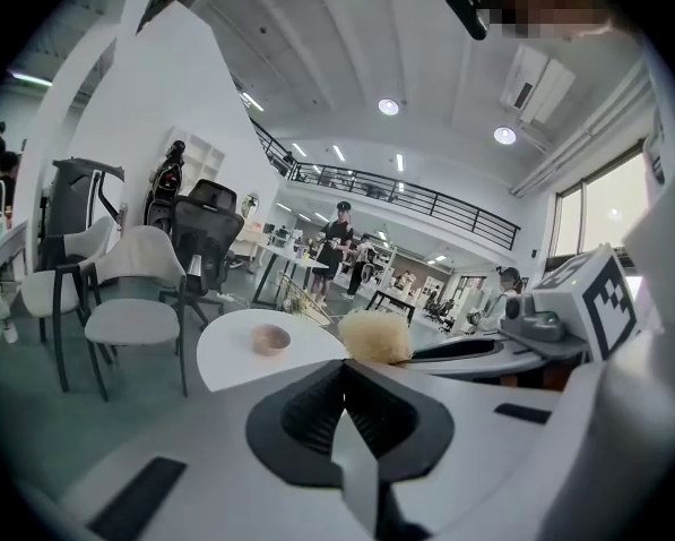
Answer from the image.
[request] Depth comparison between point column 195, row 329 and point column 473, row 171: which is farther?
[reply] Point column 473, row 171
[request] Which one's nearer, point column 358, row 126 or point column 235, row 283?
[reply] Point column 235, row 283
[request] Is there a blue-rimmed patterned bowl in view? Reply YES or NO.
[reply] NO
